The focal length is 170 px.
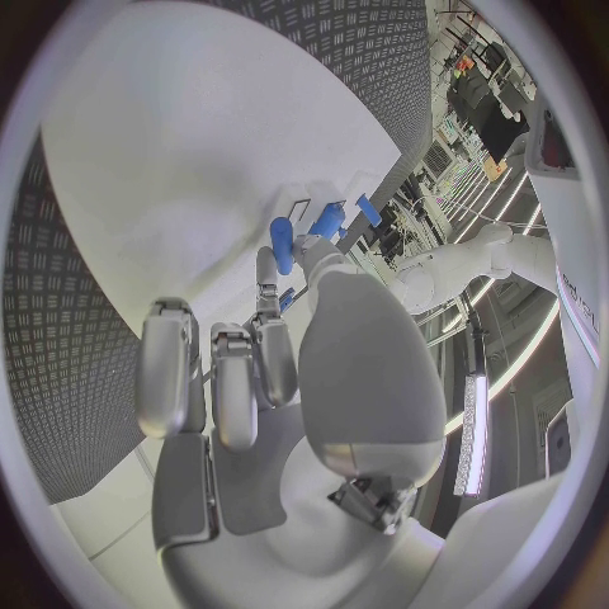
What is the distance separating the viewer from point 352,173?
0.527ft

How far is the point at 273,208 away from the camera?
117 mm

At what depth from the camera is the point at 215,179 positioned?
0.066m

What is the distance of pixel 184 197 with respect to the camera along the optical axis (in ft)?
0.194

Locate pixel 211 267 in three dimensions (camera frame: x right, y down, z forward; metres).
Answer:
(-0.062, -0.021, 0.110)

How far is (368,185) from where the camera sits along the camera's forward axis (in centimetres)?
22.6

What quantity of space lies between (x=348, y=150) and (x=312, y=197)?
0.055 m

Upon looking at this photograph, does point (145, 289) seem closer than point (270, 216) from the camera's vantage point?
Yes

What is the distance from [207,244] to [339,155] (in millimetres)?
119

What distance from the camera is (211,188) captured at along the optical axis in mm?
67

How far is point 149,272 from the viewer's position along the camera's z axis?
6.7cm

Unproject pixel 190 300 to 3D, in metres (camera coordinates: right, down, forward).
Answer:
(-0.081, -0.003, 0.114)

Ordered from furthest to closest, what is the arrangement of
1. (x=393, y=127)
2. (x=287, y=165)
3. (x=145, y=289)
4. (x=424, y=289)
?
(x=424, y=289)
(x=393, y=127)
(x=287, y=165)
(x=145, y=289)

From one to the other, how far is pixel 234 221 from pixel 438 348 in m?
3.329

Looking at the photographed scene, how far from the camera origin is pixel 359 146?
5.17 inches

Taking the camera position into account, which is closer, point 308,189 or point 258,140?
point 258,140

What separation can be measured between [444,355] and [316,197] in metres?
3.207

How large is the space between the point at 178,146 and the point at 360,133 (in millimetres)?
145

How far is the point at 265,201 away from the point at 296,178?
0.026m

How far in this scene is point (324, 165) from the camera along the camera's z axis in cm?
11.9

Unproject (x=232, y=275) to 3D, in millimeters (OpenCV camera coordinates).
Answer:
(-58, -20, 142)

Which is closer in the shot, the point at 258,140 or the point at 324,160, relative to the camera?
the point at 258,140

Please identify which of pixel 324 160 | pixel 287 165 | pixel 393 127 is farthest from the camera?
pixel 393 127
